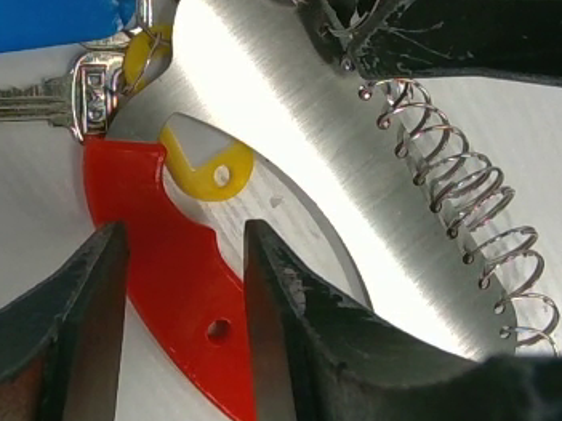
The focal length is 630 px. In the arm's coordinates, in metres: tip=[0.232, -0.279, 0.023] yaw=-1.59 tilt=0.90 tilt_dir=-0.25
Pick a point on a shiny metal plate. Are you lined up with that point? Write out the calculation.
Shiny metal plate: at (311, 138)
Going straight down, the gripper lands at: (177, 230)
Error right in the picture ≈ 0.037 m
Error up in the picture ≈ 0.023 m
Picture right, in the arm's axes = (cos(yaw), sin(yaw)) = (cos(-1.59), sin(-1.59)) = (-0.019, -1.000)
Picture up, in the arm's axes = (-sin(yaw), cos(yaw)) = (1.000, -0.019)
Move = error right × picture right + error up × picture up = 0.037 × (-0.019, -1.000) + 0.023 × (1.000, -0.019) = (0.022, -0.037) m
New position = tip + move = (0.232, -0.279) + (0.022, -0.037) = (0.254, -0.316) m
Distance to move = √(0.022² + (-0.037)²) = 0.043 m
Lined up (within 0.02 m)? 0.043 ≥ 0.02, so no
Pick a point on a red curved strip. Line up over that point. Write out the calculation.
Red curved strip: at (175, 288)
Going straight down, the gripper lands at: (177, 230)
Error right in the picture ≈ 0.000 m
Error up in the picture ≈ -0.015 m
Picture right, in the arm's axes = (cos(yaw), sin(yaw)) = (cos(-1.59), sin(-1.59)) = (-0.019, -1.000)
Picture up, in the arm's axes = (-sin(yaw), cos(yaw)) = (1.000, -0.019)
Move = error right × picture right + error up × picture up = 0.000 × (-0.019, -1.000) + (-0.015) × (1.000, -0.019) = (-0.015, 0.000) m
New position = tip + move = (0.232, -0.279) + (-0.015, 0.000) = (0.217, -0.279) m
Distance to move = √((-0.015)² + 0.000²) = 0.015 m
Already lined up (within 0.02 m)? 0.015 < 0.02, so yes
